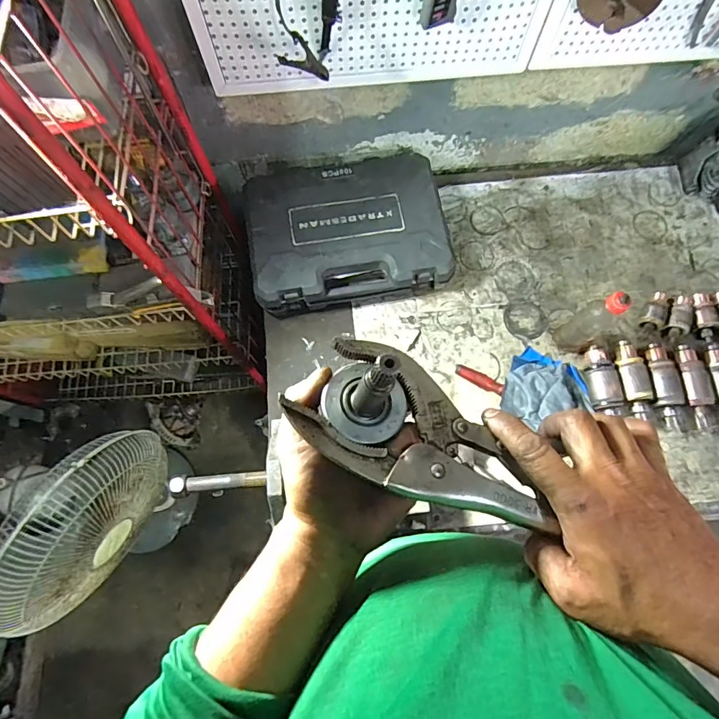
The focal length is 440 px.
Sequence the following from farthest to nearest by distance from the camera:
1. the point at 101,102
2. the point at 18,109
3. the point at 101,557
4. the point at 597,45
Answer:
1. the point at 101,557
2. the point at 597,45
3. the point at 101,102
4. the point at 18,109

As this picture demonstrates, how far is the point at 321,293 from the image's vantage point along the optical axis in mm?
805

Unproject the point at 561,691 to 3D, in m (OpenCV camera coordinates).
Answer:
(0.096, 0.158, 0.211)

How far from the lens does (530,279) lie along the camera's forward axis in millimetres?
892

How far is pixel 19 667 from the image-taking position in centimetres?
112.3

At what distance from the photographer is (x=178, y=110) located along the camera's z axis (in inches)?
28.02

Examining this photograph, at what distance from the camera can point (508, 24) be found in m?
0.649

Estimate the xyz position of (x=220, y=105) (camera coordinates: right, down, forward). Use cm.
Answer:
(-24.0, -43.9, 76.9)

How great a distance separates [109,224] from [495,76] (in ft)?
2.206

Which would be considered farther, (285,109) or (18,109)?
(285,109)

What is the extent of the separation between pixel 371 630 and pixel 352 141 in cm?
85.3

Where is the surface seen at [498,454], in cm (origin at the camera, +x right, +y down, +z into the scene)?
(9.6, 6.6, 30.8)

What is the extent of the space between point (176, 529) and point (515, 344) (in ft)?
3.469

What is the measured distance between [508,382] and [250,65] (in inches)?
26.43

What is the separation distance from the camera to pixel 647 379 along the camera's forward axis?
79.2cm

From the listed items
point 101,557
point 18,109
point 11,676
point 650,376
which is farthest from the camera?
point 11,676

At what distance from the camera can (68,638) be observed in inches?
45.60

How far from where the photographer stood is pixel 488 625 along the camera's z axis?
9.65 inches

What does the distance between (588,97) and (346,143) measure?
463mm

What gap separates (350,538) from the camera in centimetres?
29.8

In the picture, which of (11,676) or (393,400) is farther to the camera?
(11,676)

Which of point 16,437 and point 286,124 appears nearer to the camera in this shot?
point 286,124

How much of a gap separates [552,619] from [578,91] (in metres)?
0.901
